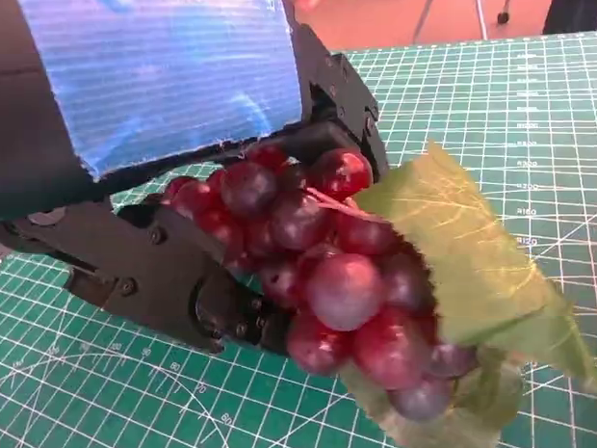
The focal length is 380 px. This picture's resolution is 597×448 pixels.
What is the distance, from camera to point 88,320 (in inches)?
6.72

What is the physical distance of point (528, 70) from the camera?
0.760 feet

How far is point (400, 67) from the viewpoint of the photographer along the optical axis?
0.888 ft

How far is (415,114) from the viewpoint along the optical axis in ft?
0.742

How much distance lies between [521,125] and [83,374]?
0.239 metres

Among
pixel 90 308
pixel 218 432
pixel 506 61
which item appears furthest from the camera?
pixel 506 61

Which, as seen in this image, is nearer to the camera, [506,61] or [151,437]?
[151,437]

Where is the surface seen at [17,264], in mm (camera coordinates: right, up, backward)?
(-157, -23, -210)

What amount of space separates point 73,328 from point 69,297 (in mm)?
21

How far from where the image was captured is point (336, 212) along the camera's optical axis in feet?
0.311

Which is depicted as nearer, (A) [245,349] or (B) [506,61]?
(A) [245,349]

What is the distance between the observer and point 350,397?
0.122 meters

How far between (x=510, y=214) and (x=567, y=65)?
5.28 inches

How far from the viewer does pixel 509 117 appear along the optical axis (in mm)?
205

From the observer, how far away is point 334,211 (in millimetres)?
95

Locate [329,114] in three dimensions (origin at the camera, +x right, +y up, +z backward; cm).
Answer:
(1.0, 3.5, -12.1)

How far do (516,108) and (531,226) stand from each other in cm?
9.0

